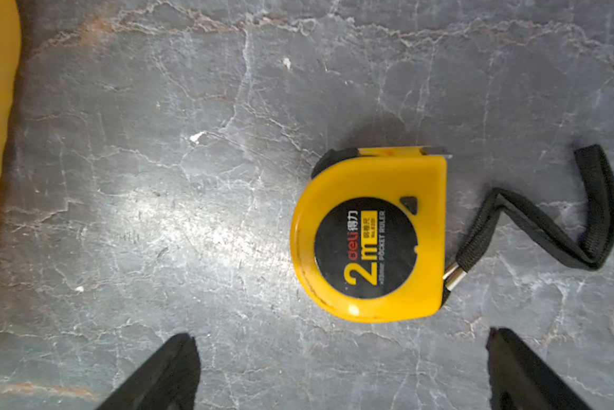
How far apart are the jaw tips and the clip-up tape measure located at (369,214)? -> 1.7in
